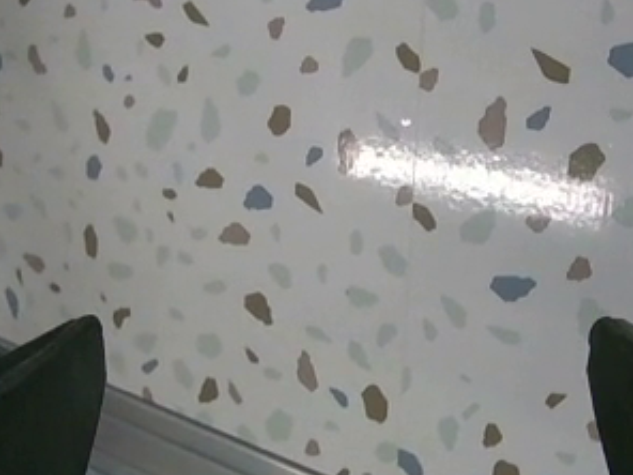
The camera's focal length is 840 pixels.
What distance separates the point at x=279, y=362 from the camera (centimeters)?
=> 43.0
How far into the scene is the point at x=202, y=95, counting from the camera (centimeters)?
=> 41.9
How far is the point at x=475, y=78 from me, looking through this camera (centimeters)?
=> 32.9
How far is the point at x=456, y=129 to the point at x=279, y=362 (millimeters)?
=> 160
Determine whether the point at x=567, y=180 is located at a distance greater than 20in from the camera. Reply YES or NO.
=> NO
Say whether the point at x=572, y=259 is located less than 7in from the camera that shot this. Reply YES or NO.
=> NO
